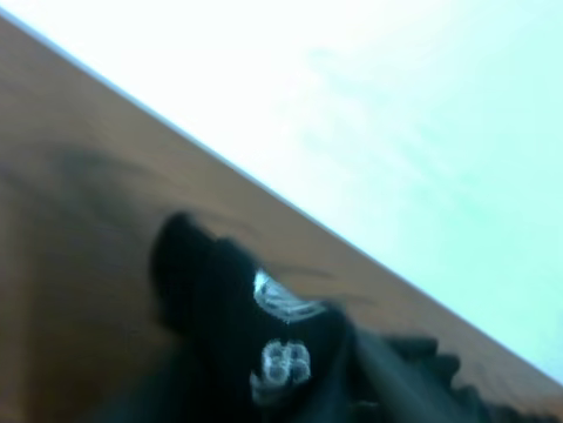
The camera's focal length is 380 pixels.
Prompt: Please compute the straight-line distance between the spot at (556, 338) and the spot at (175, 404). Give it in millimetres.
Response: 774 millimetres

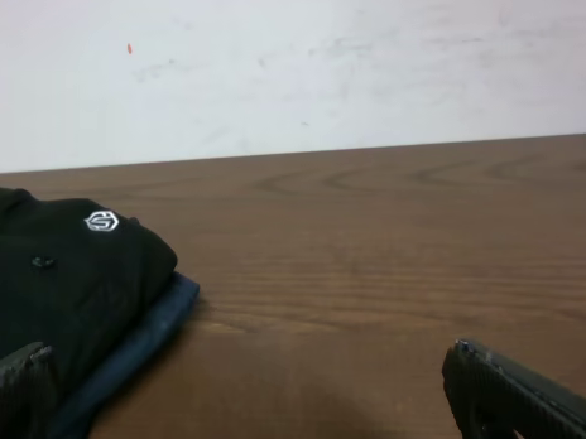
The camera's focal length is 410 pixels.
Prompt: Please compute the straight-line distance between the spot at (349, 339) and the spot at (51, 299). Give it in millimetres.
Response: 204 millimetres

